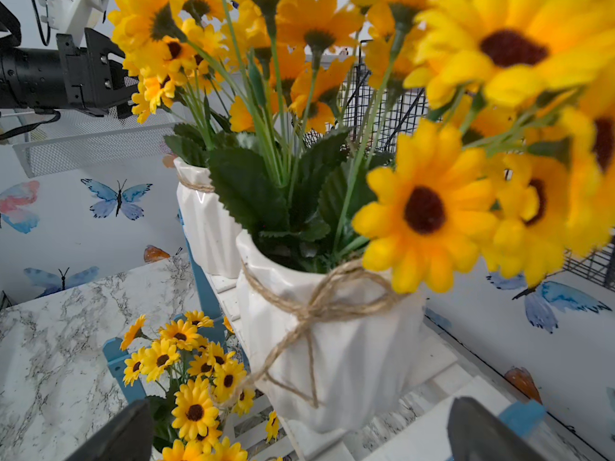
(1) What is the full left/right, up/down, forward/back move of the jaws toward the white pot seen at (363, 350)?
1. left: 1.0 in, up: 0.0 in and forward: 1.0 in
2. right: 1.0 in, up: 0.0 in and forward: 1.0 in
Solution: 2.
